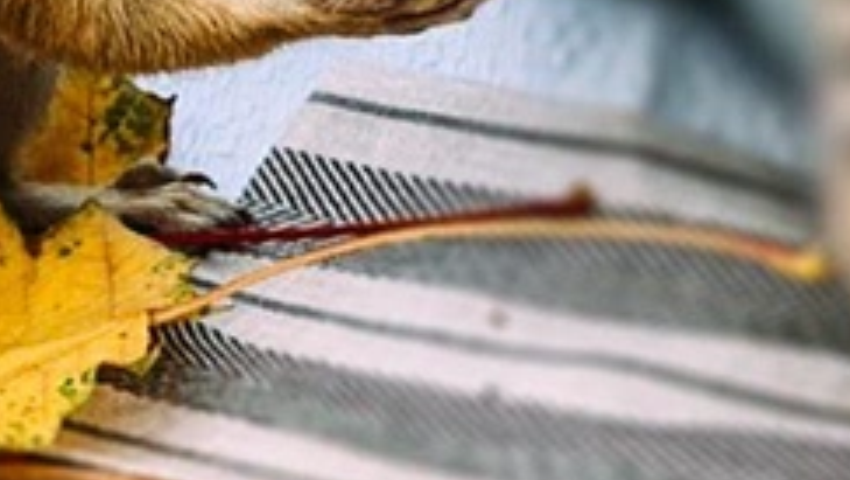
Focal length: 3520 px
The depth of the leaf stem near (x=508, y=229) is 50.3 centimetres.
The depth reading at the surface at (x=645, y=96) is 47.9 centimetres.
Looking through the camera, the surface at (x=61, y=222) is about 52.8 centimetres away.
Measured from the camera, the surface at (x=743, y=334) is 48.9 centimetres away.
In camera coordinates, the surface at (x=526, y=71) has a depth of 49.2 centimetres.
